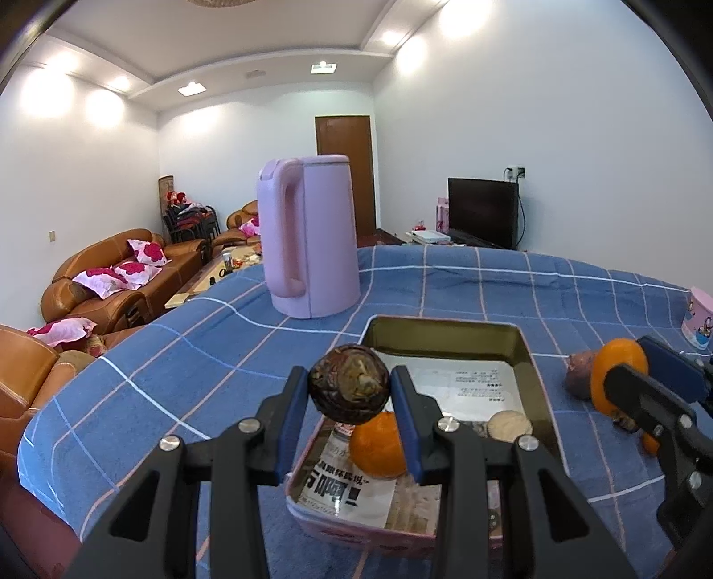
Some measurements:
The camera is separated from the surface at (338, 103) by 343.3 cm.
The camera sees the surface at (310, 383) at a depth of 11.3 cm.
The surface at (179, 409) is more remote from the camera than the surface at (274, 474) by 14.0 cm.
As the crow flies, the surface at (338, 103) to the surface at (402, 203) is 205.2 cm.
